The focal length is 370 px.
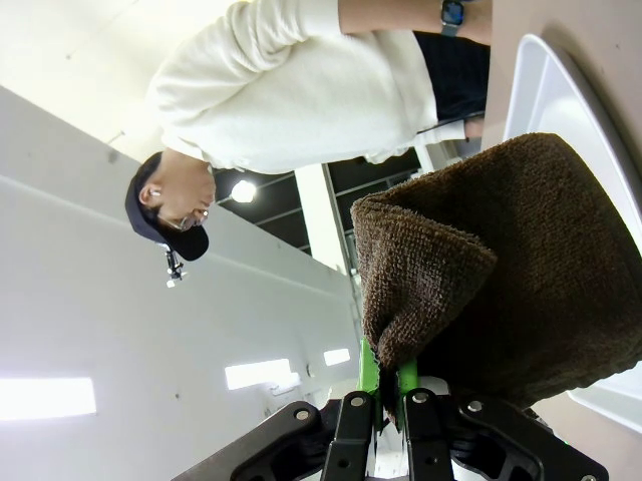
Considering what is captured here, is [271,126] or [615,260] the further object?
[271,126]

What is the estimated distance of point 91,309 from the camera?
1654mm

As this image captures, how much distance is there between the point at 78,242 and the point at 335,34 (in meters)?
1.752

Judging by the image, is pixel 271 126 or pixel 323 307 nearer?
pixel 271 126

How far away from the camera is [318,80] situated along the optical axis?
0.614 m

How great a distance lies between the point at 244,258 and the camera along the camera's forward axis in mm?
3444

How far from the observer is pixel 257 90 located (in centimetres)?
62.3

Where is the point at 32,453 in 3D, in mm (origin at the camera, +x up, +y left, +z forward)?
(-856, 1200, 1028)

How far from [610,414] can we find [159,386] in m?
2.200

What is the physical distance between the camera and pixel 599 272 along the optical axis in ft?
0.340

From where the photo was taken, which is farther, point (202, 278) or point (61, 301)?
point (202, 278)

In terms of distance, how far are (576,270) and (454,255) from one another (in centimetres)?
5.3

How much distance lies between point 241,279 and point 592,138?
319.5cm

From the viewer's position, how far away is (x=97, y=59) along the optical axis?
2.497m

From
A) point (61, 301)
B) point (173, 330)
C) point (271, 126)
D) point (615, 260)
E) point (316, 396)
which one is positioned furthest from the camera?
point (316, 396)

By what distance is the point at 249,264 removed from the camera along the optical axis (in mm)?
3492

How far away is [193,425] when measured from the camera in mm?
2085

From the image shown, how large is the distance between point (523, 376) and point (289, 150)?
2.187 feet

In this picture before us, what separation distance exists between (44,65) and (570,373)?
12.057 feet

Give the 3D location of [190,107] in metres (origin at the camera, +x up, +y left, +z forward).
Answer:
(0.267, 0.233, 0.616)

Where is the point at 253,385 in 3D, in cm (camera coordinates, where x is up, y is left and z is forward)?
(-111.3, 52.0, 287.9)

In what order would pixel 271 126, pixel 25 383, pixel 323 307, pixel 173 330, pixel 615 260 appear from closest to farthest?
pixel 615 260 → pixel 271 126 → pixel 25 383 → pixel 173 330 → pixel 323 307

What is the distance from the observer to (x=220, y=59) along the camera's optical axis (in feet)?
1.798
